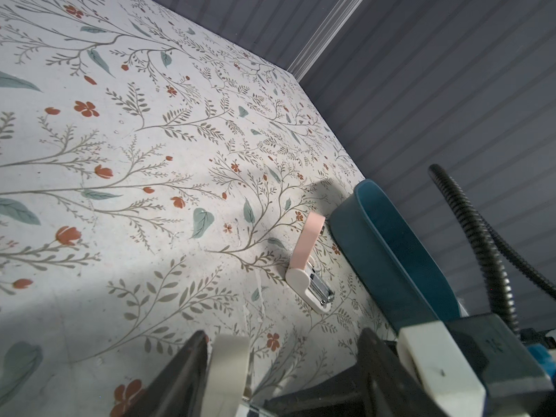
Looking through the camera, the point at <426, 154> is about 62.6 centimeters away.
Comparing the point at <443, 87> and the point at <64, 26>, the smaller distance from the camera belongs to the point at <64, 26>.
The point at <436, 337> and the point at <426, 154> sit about 64.5 centimeters from each other.
